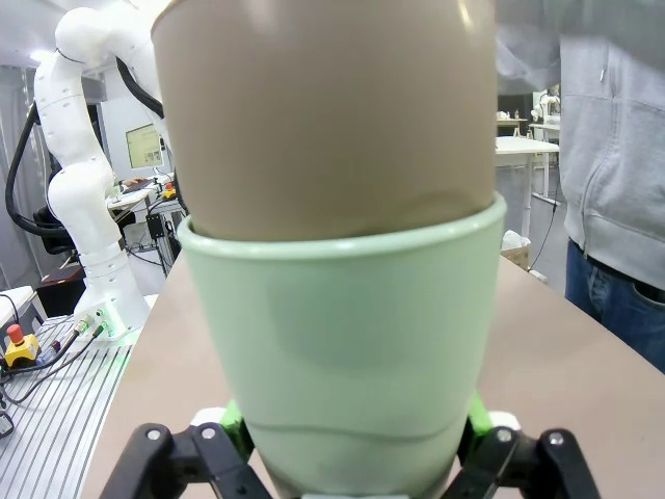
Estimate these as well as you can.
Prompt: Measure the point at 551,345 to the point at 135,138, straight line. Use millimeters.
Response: 3508

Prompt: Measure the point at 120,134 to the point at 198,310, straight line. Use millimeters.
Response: 3735

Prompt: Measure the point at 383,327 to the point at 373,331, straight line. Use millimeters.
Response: 2

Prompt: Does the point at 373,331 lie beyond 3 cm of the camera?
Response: Yes

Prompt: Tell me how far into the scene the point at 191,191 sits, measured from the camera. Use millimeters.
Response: 68

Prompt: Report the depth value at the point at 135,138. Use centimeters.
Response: 294.6

